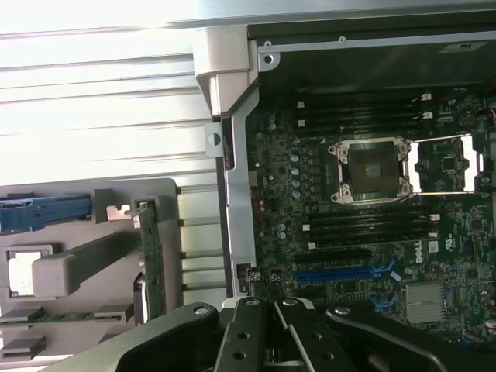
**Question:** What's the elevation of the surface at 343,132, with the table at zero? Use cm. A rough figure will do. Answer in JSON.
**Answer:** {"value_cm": 2}

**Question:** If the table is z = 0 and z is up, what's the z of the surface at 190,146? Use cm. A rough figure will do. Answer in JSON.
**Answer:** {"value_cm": 0}

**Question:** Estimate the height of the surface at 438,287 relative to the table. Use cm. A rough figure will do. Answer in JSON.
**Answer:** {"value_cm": 2}

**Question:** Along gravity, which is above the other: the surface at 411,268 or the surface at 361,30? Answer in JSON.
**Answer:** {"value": "surface at 361,30"}

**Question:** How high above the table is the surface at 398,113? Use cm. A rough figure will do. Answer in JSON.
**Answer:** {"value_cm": 2}

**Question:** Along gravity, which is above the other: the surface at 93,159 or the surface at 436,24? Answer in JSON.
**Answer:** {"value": "surface at 436,24"}

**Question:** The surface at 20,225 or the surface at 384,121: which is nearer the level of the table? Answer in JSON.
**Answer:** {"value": "surface at 384,121"}

